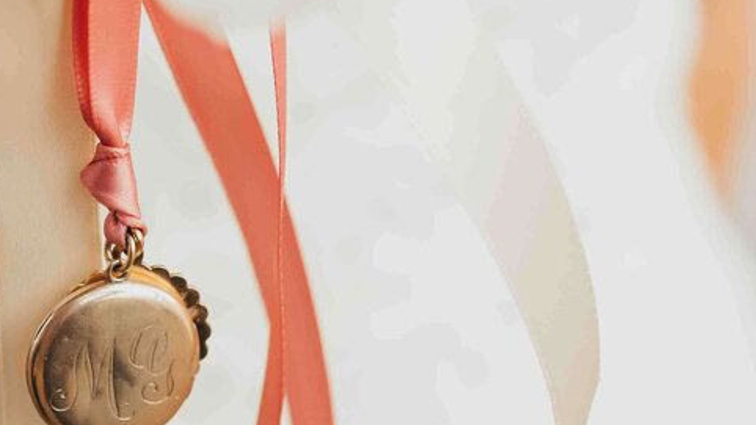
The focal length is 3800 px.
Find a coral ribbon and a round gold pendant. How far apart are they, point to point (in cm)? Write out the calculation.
Coral ribbon: pixel (283, 395), depth ≈ 74.0 cm
Round gold pendant: pixel (119, 356), depth ≈ 68.8 cm
Offset in the image plane ≈ 3.0 cm
Depth offset = 74.0 - 68.8 = 5.2 cm
Total distance = √(offset in the image plane² + depth offset²) = √(3.0² + 5.2²) = 6.0 cm
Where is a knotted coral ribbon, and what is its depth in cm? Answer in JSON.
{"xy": [107, 68], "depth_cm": 66.6}
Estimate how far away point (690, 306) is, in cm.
92.8
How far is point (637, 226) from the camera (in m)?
0.92
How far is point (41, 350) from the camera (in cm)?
68.4
